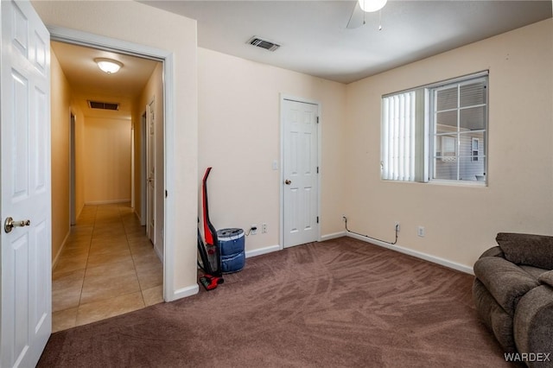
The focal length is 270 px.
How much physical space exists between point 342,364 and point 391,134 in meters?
3.15

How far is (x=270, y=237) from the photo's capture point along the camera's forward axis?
3723 mm

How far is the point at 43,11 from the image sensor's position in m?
1.88

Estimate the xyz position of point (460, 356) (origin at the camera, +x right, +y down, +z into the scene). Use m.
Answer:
(1.16, 1.09, 1.72)

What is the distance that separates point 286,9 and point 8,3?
1815 millimetres

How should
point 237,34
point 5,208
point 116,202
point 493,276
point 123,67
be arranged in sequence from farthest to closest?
1. point 116,202
2. point 123,67
3. point 237,34
4. point 493,276
5. point 5,208

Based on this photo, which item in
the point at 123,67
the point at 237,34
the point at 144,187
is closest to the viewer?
the point at 237,34

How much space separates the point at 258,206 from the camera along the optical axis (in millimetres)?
3611

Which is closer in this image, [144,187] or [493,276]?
[493,276]

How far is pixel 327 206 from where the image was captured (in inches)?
171

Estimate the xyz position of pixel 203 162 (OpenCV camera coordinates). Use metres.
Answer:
(-0.85, -0.25, 3.16)

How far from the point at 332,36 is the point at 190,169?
1.97 m

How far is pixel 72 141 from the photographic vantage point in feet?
17.3

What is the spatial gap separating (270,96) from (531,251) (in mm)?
3094

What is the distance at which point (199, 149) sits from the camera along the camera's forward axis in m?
3.13

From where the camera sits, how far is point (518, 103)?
2.66 metres

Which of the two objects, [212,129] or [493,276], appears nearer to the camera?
[493,276]

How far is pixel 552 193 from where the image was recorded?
247 cm

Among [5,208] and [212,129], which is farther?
[212,129]

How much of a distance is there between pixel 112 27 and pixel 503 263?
136 inches

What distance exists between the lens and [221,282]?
9.02 ft

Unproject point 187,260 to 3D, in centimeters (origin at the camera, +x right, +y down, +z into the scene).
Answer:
(-82, 71, 252)

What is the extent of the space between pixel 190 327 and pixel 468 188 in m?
3.14
